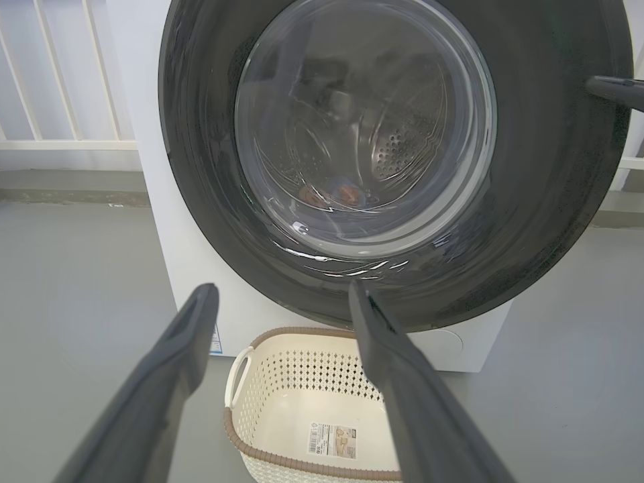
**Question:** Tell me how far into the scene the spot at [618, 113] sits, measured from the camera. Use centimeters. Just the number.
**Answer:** 25.1

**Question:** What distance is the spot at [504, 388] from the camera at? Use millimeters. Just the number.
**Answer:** 611

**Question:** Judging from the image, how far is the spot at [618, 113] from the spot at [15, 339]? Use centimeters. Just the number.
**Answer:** 99.1

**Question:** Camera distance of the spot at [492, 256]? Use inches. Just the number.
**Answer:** 13.3

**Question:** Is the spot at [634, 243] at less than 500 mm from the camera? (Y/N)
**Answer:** N

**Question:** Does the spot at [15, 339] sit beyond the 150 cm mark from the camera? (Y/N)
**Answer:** N

